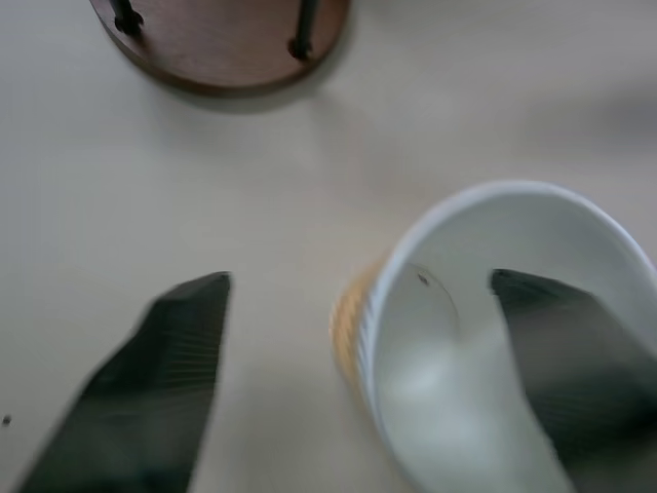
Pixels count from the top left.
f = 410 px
Point (323, 147) lies at roughly 6.6 in from the camera.
For point (196, 291) versus point (300, 342), the deeper object is point (300, 342).
Point (201, 109) sits deeper in the scene than point (226, 290), by 2.6 in.
